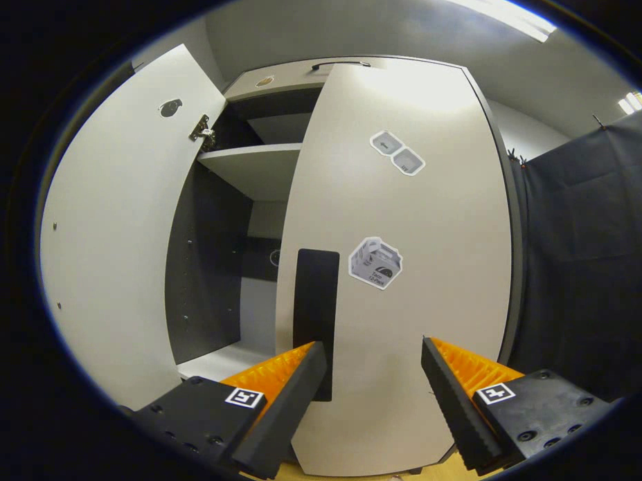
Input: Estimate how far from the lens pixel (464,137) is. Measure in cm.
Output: 21.3 centimeters.
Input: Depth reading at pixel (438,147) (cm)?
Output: 21.5 centimeters.
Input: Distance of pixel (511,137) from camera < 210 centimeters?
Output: Yep.
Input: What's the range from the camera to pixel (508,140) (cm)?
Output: 99.6 centimeters.
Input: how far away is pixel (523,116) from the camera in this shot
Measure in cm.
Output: 104.0 centimeters.
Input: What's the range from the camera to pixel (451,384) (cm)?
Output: 6.8 centimeters.
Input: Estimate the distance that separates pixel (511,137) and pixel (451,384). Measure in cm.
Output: 187.1 centimeters.
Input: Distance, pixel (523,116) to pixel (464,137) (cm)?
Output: 212.3 centimeters.
